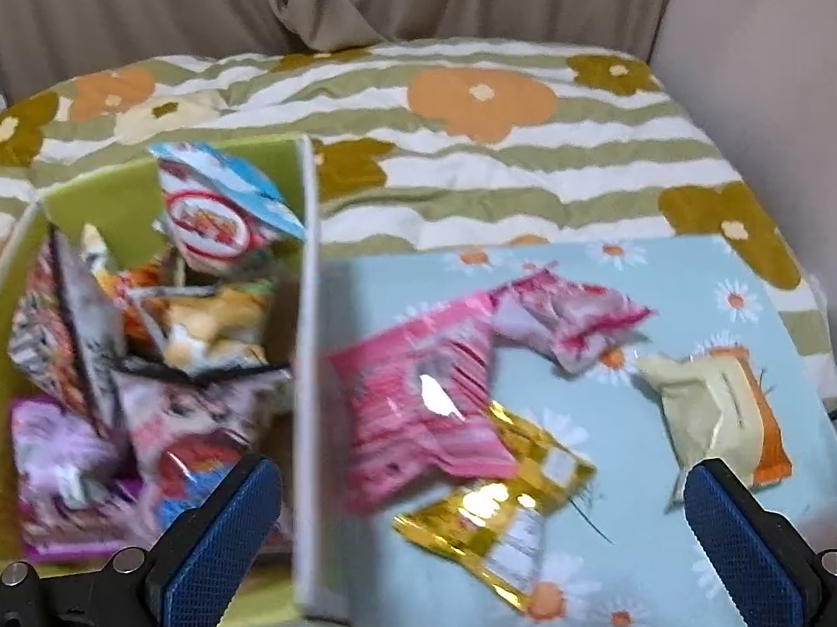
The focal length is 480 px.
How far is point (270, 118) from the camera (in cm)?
83.1
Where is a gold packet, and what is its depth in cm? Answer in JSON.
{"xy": [492, 523], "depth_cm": 25.5}
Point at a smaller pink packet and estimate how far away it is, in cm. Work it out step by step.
Pixel: (548, 313)
Endpoints: (542, 354), (581, 283)
Apparent size = √((581 - 542)² + (354 - 283)²) = 81 px
Actual size ≈ 6.3 cm
Depth = focal length × actual size / apparent size = 480 × 6.3 / 81 = 37.3 cm
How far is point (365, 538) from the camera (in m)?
0.27
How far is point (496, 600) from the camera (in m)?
0.26
